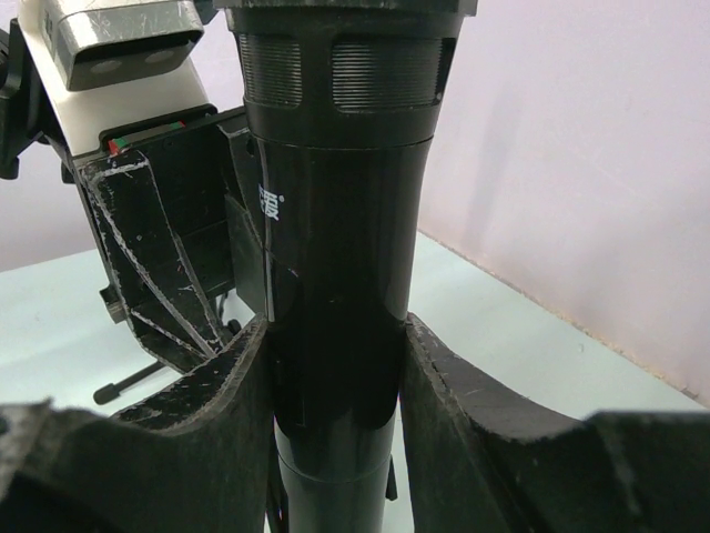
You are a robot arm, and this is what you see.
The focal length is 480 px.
Input: Please tell me the depth of the black microphone at (340,222) as seen from the camera. No need to be exact.
Output: 9 cm.
Input: Tell me which of the surface at (472,325) and the surface at (465,464) sits nearer to the lens.
Output: The surface at (465,464).
Input: What's the camera depth reading for the surface at (30,305)? No need to be exact.
Output: 56 cm.
Input: Could you estimate how far the surface at (579,408) is from the camera? No need to be exact.
Output: 49 cm.
Input: Can you tell how far the surface at (699,201) is from the camera? No need to be exact.
Output: 49 cm.
Input: How far is the black microphone at (340,222) to the surface at (253,453)? No need to be exact.
Output: 5 cm.
Input: How far does the camera sit from the surface at (389,170)? No need to be exact.
Output: 9 cm.
Input: distance from camera to the surface at (253,453)? No need to be exact.
Output: 9 cm.
